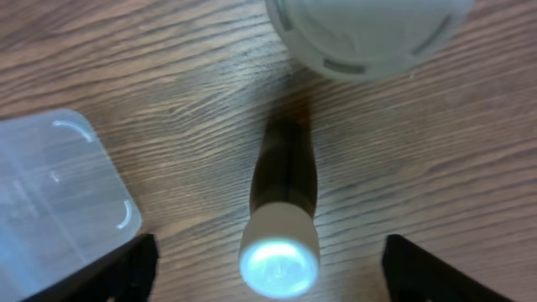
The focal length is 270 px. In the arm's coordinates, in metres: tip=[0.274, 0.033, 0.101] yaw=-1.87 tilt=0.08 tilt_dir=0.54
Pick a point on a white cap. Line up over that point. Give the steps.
White cap: pixel (278, 257)
Spot straight below the gripper: (265, 249)
Offset right in the picture ≈ 0.004 m
Offset up in the picture ≈ -0.001 m
Picture right, in the arm's axes = (cos(yaw), sin(yaw)) = (cos(-1.87), sin(-1.87)) = (-0.295, -0.956)
Picture up, in the arm's axes = (-sin(yaw), cos(yaw)) = (0.956, -0.295)
Move = offset right * picture right + offset up * picture up = 0.004 * (-0.295, -0.956) + (-0.001) * (0.956, -0.295) = (-0.002, -0.004) m
New position = tip + move = (0.274, 0.033) + (-0.002, -0.004) = (0.272, 0.029) m
Distance to move = sqrt((-0.002)^2 + (-0.004)^2) = 0.004 m
Lined up before the move (within 0.02 m)? 0.004 < 0.02, so yes
